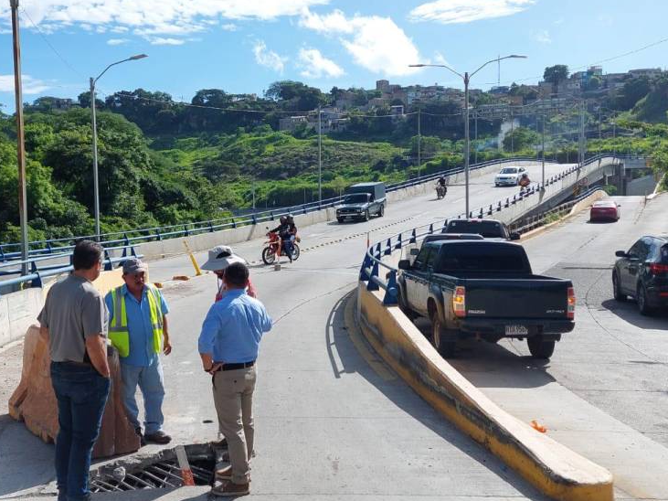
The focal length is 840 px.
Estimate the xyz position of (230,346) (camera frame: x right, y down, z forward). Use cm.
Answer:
(-76, 70, 609)

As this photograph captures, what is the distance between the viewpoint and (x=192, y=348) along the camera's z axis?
41.6ft

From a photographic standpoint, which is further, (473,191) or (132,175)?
(473,191)

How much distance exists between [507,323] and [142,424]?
20.6ft

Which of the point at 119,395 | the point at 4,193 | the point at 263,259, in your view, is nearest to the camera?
the point at 119,395

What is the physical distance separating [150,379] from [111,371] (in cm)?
45

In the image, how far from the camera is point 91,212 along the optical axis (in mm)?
53092

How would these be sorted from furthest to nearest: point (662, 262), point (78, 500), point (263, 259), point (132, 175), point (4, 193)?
point (132, 175)
point (4, 193)
point (263, 259)
point (662, 262)
point (78, 500)

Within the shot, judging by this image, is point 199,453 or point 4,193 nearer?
point 199,453

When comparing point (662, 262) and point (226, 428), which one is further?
point (662, 262)

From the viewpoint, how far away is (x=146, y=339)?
699 centimetres

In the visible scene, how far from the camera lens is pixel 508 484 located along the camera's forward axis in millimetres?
6560

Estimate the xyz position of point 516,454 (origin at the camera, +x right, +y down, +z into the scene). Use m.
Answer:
(1.44, 1.62, 6.83)

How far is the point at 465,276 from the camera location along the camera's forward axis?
46.1ft

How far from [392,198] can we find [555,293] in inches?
2235

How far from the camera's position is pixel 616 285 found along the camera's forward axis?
68.3 ft

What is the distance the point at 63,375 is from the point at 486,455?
372 centimetres

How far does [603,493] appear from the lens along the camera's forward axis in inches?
244

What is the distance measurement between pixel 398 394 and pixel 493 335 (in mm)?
3023

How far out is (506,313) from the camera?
1223 cm

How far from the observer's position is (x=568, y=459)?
22.1 ft

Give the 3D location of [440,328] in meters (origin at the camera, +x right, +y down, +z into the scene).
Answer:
(1.62, 1.20, 13.14)

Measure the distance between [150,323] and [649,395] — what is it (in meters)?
6.97
